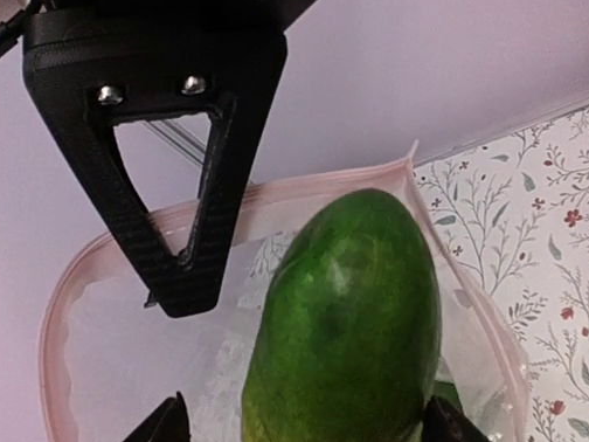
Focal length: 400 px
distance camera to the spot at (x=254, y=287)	69.6 cm
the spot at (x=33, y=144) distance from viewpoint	55.3 cm
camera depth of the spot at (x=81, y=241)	57.8 cm
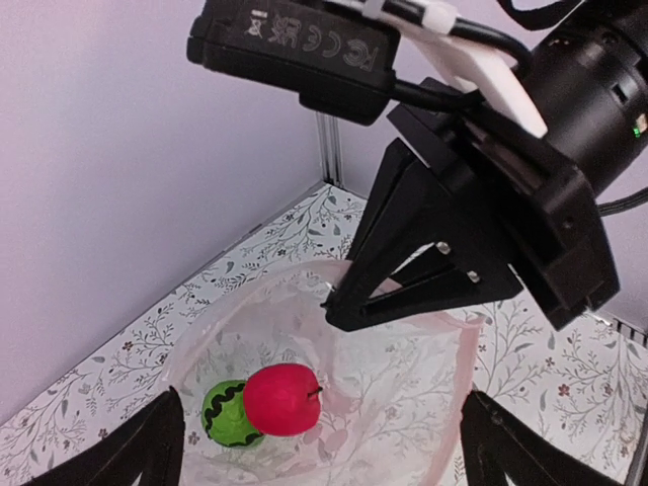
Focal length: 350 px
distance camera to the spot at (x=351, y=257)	13.2 cm
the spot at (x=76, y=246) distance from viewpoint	39.8 cm
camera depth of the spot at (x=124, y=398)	39.8 cm
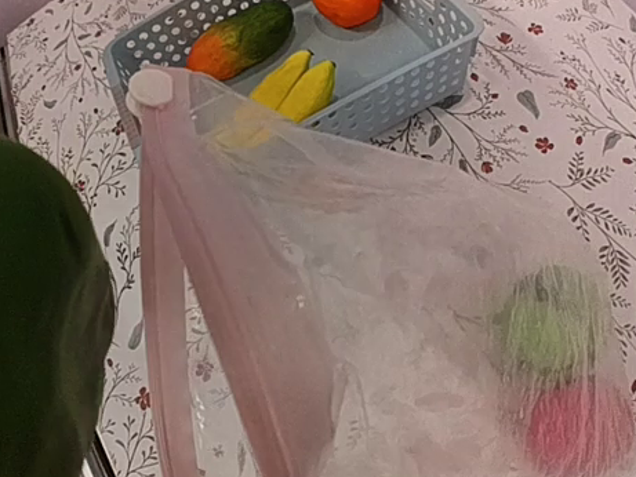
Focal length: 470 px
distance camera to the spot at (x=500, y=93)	40.5 cm
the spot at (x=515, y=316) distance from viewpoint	29.7 cm
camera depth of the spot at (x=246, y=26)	41.5 cm
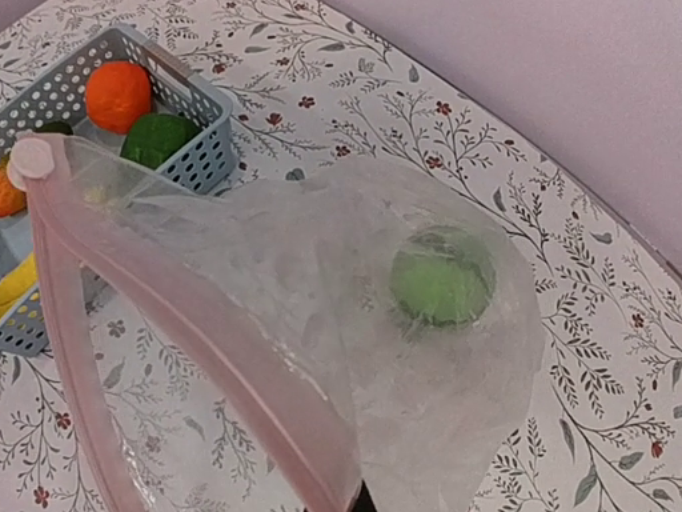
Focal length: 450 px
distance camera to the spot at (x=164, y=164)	32.4 cm
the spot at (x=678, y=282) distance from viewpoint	39.9 cm
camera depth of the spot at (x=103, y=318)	36.1 cm
